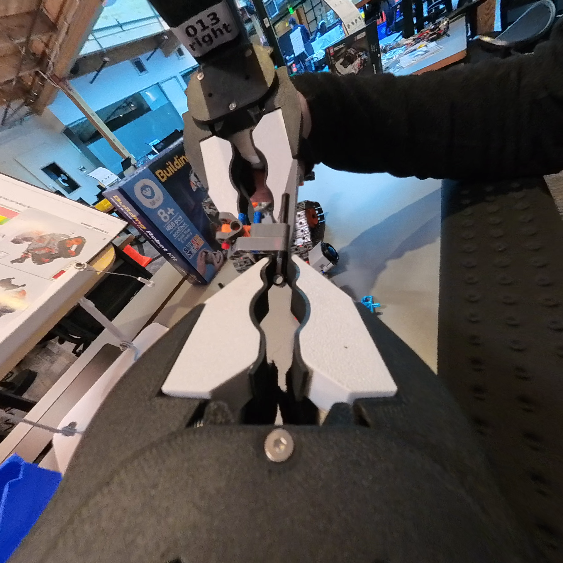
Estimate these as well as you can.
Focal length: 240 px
How much farther away does the white label seen at (207,32) sit than the spot at (183,337)?
Options: 3.2 inches | 4.5 inches
3.2 inches
How much farther away does the spot at (82,3) sit than the blue printed kit box seen at (170,225)?
Options: 40.0 inches | 72.0 inches | 129.6 inches
129.6 inches
How much farther away does the pictured instruction sheet seen at (45,243) sit than the spot at (500,322)?
Options: 7.9 inches | 11.1 inches | 5.6 inches | 15.6 inches
5.6 inches
How much farther away does the spot at (88,262) sit than the spot at (529,518)?
Options: 17.8 inches | 8.6 inches
8.6 inches
Guess how far the white-and-blue module seen at (324,256) is from the lens.
Options: 4.3 inches | 7.3 inches | 12.6 inches
12.6 inches
Which of the spot at (38,479) and the spot at (441,5) is at the greater distance from the camera?
Options: the spot at (38,479) | the spot at (441,5)
the spot at (441,5)
How far is the white-and-blue module seen at (324,256) away from the blue printed kit box seen at (170,225)?
Options: 11.1 inches | 24.1 inches
11.1 inches
